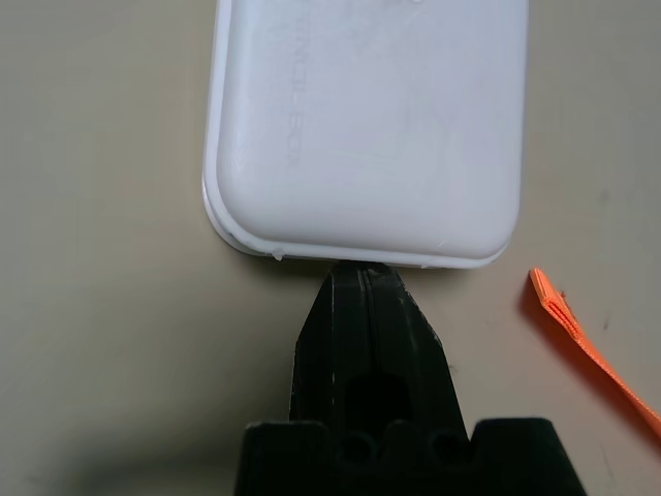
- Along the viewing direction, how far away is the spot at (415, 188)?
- 0.107m from the camera.
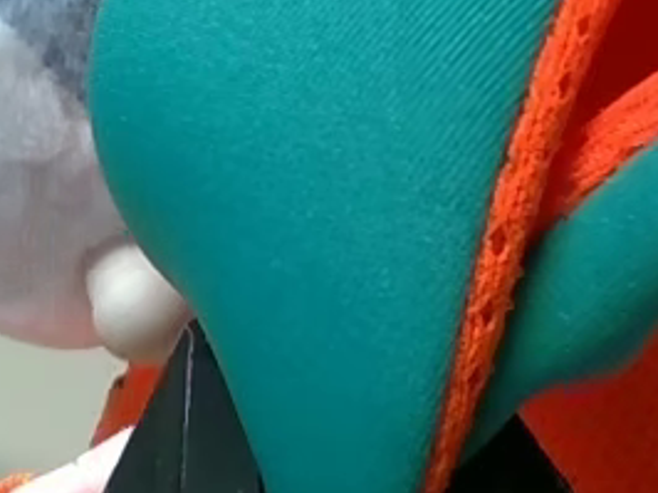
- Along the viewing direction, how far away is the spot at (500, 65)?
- 0.070m from the camera.
